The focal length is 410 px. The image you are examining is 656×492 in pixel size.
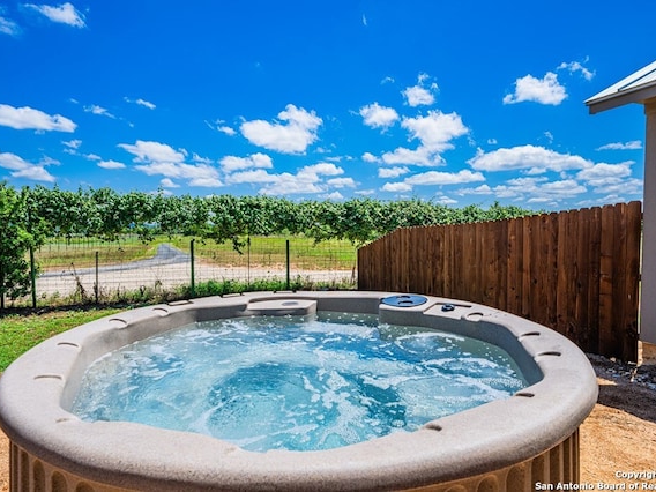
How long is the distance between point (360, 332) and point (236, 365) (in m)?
1.72

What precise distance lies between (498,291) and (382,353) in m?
2.42

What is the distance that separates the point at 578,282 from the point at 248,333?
155 inches

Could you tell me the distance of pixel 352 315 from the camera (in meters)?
5.62

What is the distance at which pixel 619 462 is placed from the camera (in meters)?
2.60

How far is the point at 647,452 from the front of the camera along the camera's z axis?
272 centimetres

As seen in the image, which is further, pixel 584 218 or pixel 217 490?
pixel 584 218

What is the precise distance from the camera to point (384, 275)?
829 cm

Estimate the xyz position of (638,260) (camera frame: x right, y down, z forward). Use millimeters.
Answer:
(3236, 152, 4375)

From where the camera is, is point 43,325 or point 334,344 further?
point 43,325

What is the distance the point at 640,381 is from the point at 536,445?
3236 millimetres

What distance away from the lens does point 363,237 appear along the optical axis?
1109 cm

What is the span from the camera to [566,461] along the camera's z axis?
1.87 metres

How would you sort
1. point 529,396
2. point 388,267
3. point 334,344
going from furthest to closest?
point 388,267
point 334,344
point 529,396

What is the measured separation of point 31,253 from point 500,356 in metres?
7.85

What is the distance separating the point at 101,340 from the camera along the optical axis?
12.4ft

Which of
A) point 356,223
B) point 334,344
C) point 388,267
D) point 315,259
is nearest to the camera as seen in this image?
point 334,344

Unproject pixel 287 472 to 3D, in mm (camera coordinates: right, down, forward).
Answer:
(-137, 753, 1373)

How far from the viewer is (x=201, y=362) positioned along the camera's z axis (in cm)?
412

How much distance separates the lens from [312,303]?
18.5 ft

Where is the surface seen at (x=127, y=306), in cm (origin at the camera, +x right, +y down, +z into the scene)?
(-367, 111, 754)

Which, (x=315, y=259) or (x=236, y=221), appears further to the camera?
(x=315, y=259)

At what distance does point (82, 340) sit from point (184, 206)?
6.16m
